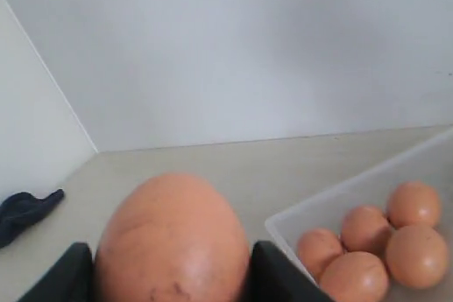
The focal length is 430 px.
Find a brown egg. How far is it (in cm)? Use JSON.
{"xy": [172, 270], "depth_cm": 9.5}
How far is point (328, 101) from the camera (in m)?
0.615
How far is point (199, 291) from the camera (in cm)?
9.5
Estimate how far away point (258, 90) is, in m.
0.671
